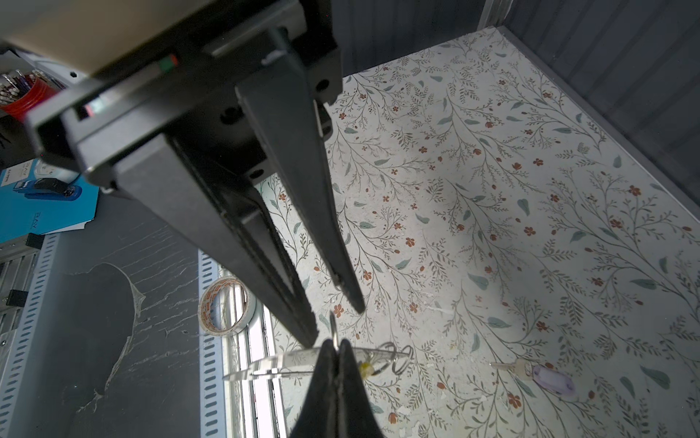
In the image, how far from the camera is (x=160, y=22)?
7.1 centimetres

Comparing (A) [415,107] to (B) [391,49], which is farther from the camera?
(B) [391,49]

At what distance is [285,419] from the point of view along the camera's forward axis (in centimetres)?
35.9

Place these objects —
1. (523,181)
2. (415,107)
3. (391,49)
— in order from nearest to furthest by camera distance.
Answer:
(523,181) → (415,107) → (391,49)

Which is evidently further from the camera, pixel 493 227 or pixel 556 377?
pixel 493 227

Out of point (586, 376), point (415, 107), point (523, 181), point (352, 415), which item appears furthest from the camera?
point (415, 107)

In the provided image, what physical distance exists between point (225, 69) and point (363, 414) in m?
0.10

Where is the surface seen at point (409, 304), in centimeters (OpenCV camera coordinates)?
(11.5, 13.5, 40.0)

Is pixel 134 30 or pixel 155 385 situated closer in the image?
pixel 134 30

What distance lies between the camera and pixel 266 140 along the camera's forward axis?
7.3 cm

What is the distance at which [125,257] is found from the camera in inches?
20.27

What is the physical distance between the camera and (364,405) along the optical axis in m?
0.06

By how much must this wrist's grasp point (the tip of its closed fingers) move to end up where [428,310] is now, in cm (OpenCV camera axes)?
(14.2, 9.2, 29.6)

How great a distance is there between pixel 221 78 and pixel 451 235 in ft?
1.44

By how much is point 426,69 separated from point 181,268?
70.6 cm

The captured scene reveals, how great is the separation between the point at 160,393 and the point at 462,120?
0.74 m

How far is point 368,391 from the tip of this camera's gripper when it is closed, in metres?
0.33

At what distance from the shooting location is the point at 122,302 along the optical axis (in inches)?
18.63

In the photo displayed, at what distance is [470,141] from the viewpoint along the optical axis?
0.51 metres

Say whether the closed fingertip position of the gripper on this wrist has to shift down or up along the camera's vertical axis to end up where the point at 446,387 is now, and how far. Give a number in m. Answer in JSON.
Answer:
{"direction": "down", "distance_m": 0.177}

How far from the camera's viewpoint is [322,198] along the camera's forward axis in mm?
78

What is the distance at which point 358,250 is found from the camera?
45.0cm

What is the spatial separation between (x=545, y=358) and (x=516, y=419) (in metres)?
0.09

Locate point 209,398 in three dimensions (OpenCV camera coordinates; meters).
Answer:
(-0.203, 0.268, 0.384)

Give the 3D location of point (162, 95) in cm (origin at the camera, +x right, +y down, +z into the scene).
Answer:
(-5.2, -3.3, 7.2)

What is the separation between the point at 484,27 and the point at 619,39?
0.32 metres

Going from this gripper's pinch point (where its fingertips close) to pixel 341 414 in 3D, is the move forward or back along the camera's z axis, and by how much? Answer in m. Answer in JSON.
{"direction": "back", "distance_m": 0.034}
